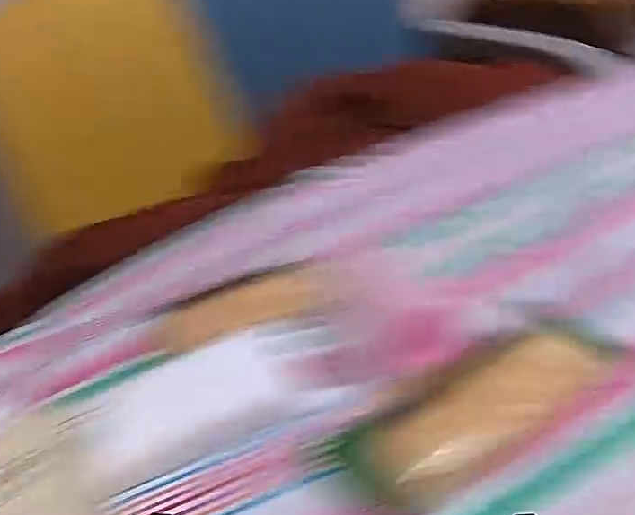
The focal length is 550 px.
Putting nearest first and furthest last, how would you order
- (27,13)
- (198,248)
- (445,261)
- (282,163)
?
(445,261) < (198,248) < (282,163) < (27,13)

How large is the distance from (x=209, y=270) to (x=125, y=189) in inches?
24.20

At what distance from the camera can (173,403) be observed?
0.771 ft

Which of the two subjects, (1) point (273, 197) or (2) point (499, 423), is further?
(1) point (273, 197)

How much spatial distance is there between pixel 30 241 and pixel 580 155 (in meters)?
0.871

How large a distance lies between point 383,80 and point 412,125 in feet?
0.237

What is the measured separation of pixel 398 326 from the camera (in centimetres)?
25.9

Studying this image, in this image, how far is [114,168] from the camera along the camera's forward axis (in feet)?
2.929

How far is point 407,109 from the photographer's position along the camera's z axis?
0.638 meters

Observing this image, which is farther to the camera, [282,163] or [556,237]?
[282,163]

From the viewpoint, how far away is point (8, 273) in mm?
892

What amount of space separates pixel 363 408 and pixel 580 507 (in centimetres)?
9.8

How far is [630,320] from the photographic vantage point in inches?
8.37

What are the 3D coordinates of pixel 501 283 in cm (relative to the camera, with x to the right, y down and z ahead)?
(9.0, 1.1, 26.2)

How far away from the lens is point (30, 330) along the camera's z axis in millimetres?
401

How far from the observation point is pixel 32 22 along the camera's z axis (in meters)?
0.816

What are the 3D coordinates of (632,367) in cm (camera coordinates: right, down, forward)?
(12.5, 3.9, 19.1)

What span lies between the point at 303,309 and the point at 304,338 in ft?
0.067

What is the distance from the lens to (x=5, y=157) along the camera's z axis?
2.771 ft

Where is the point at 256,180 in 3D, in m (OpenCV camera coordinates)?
(-0.059, -0.076, 0.537)

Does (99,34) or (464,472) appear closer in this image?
(464,472)

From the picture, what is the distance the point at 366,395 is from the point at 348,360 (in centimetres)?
2.6

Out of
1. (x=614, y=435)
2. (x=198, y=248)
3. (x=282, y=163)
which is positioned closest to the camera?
(x=614, y=435)
